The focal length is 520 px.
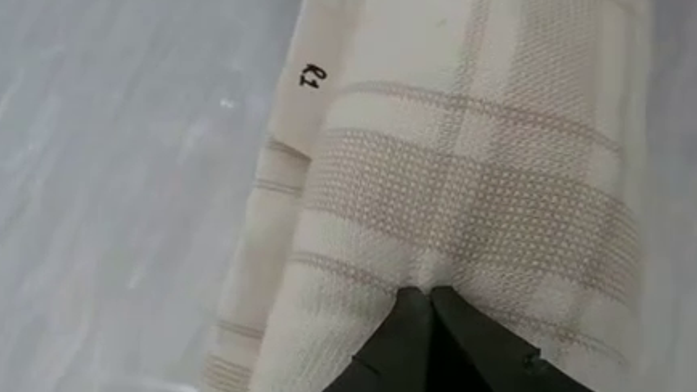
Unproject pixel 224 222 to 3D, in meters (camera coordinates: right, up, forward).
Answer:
(-0.035, -0.008, 0.151)

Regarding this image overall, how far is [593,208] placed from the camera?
0.396 ft

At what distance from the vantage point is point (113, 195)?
0.16 meters

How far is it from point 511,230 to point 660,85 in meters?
0.08

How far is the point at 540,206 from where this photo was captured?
118 millimetres

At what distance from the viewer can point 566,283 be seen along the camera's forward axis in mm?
114

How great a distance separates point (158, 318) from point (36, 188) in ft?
0.19

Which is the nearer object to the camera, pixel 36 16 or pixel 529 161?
pixel 529 161

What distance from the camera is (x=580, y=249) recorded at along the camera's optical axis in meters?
0.12

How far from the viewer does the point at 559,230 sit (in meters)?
0.12

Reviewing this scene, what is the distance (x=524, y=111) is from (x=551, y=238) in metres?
0.03

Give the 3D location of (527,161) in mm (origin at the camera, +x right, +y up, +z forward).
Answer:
(42, 8, 120)

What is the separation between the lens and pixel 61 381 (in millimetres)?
140

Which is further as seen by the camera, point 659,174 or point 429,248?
point 659,174

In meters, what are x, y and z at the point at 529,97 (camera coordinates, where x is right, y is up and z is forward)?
(0.043, 0.023, 0.123)

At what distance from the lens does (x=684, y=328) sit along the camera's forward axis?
0.13 m

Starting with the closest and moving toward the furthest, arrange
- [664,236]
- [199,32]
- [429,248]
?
[429,248]
[664,236]
[199,32]

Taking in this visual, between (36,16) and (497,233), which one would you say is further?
(36,16)

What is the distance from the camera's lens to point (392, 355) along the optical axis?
0.07 m

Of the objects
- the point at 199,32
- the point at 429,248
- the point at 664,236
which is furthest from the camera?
the point at 199,32

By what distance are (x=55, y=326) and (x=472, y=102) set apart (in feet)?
0.42

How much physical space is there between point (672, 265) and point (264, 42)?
0.14 meters

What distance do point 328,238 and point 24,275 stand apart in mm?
93
